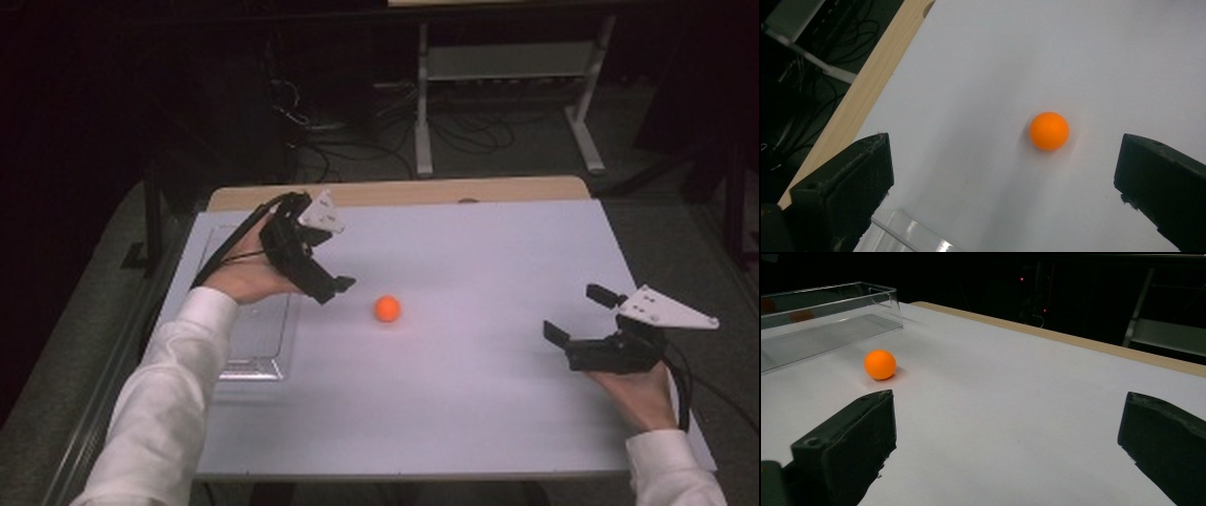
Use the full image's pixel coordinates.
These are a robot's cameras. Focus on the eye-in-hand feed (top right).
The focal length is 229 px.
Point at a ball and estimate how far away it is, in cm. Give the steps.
Position in the image: (1048, 130)
Edge pixels: (1027, 131), (1069, 131)
Size in pixels = 1069 - 1027 = 42 px
True size: about 4.1 cm
Depth = focal length * true size / size in pixels = 229 * 4.1 / 42 = 22.4 cm
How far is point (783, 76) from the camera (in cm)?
146.1
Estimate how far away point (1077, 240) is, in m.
0.219
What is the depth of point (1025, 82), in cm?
29.4
